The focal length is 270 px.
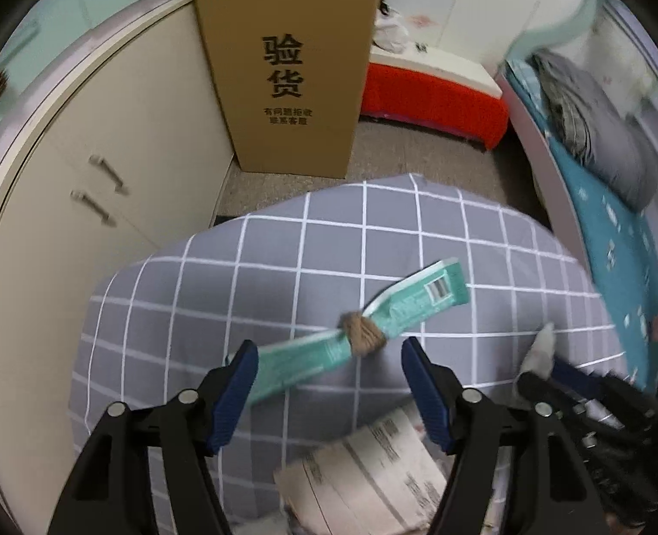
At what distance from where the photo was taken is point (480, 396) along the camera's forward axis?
0.070 meters

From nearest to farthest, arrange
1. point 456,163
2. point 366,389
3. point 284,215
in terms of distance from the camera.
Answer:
1. point 366,389
2. point 284,215
3. point 456,163

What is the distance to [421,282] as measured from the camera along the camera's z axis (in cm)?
14.9

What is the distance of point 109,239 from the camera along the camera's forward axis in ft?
1.192

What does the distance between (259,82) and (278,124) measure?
174 millimetres

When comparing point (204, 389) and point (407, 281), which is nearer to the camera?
point (204, 389)

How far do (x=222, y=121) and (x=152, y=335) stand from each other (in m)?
0.873

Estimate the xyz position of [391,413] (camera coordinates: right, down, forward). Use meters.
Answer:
(0.034, 0.078, 0.124)

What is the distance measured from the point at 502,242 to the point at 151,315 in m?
0.254

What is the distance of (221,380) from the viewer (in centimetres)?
8.2

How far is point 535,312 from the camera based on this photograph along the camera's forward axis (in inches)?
6.10

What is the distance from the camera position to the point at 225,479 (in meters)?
0.110

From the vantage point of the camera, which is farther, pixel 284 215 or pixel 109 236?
pixel 109 236

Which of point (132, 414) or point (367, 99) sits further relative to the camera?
point (367, 99)

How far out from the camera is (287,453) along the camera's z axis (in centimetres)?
12.0

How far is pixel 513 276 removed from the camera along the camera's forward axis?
0.163 m

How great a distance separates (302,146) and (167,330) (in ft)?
2.827

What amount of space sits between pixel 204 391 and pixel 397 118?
1.276 meters

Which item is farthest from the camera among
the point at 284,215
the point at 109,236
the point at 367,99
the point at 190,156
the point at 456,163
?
the point at 456,163

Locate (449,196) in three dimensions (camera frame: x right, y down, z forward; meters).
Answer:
(0.092, -0.055, 0.181)

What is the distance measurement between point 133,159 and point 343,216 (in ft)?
1.610

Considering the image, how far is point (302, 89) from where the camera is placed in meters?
0.638

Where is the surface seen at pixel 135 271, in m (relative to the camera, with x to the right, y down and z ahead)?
(-0.138, 0.002, 0.152)
